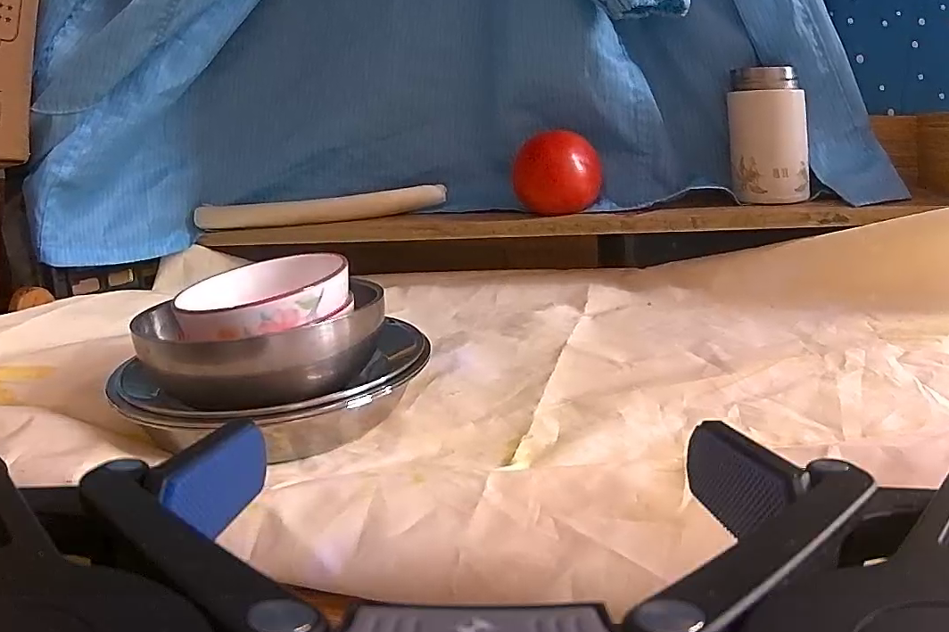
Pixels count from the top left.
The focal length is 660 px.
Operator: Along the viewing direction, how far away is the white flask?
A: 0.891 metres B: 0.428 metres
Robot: B
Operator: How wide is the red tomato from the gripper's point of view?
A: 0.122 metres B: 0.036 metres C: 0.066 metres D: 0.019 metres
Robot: C
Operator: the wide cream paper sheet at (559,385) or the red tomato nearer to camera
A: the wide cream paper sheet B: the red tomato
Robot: A
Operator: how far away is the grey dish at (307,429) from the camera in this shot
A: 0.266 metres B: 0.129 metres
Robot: A
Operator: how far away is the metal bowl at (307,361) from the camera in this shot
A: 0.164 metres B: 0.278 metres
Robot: B
